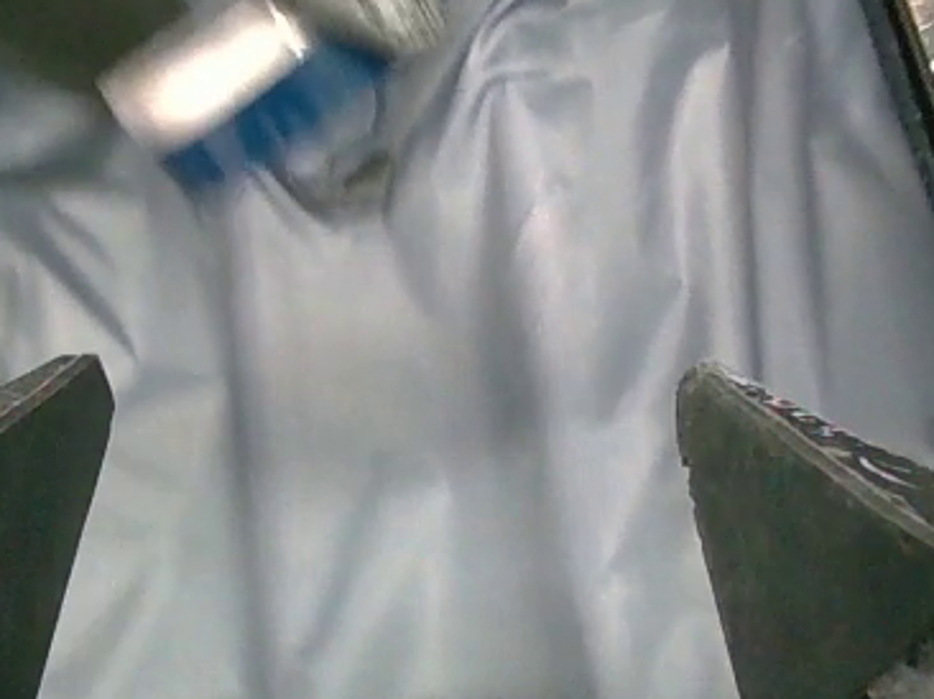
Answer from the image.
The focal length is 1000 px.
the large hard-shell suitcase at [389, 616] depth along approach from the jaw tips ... 64mm
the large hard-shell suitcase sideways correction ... left by 4mm
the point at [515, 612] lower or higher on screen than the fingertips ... lower
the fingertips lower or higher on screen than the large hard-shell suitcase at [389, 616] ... higher
